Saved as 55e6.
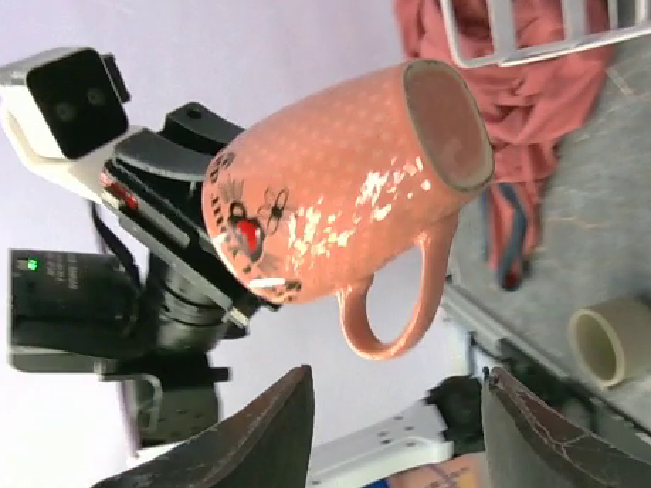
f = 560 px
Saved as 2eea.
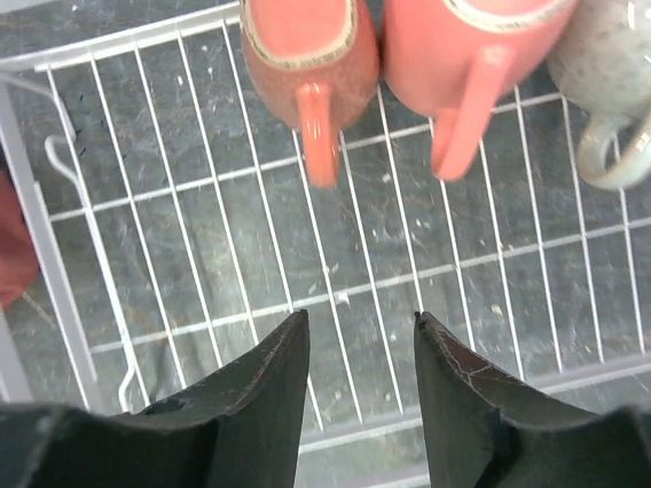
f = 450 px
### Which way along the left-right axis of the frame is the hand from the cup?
Left.

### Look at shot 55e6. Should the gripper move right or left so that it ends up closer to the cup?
Right.

